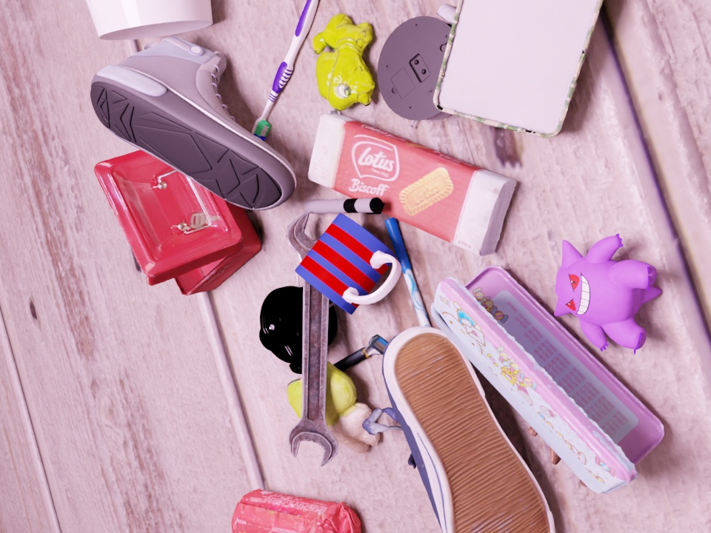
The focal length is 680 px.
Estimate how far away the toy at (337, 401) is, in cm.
76.5
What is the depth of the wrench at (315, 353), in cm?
73.4
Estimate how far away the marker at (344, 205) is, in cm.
71.7
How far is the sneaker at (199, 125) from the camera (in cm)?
77.4
